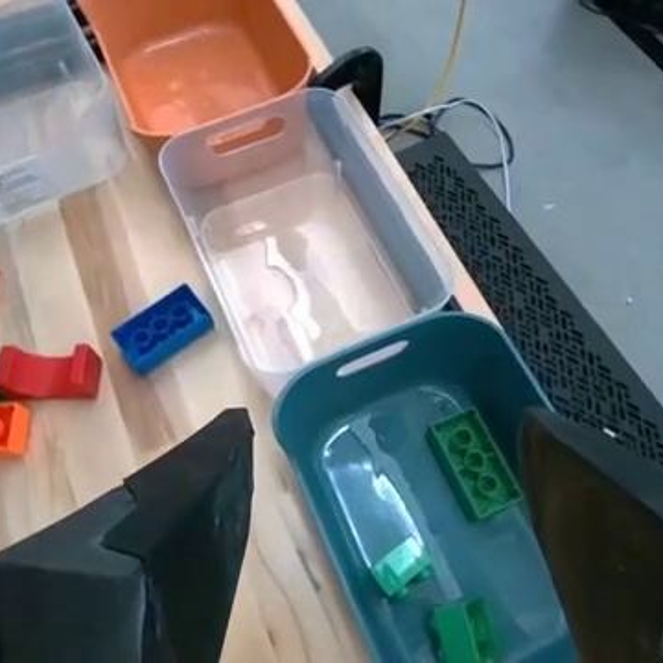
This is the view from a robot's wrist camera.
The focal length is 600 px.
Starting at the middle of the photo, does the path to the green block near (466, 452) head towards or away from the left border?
away from
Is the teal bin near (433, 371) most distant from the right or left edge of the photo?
left
